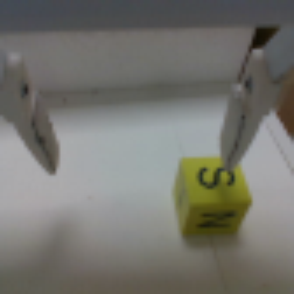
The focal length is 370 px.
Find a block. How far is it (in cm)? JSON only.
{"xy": [211, 197], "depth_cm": 19.0}
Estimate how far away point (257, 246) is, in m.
0.213
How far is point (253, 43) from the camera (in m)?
0.403
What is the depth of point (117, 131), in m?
0.260
